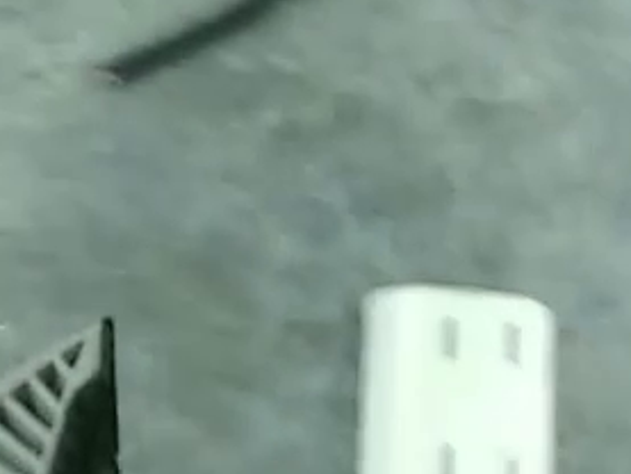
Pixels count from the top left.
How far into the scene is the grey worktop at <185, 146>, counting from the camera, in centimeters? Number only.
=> 19.9
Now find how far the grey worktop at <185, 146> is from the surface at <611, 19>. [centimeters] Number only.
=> 10.2
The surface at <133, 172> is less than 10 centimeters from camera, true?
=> No.
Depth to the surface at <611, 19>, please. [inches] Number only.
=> 9.2
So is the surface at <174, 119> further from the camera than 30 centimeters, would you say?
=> No.
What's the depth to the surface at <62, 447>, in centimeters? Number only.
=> 10.0
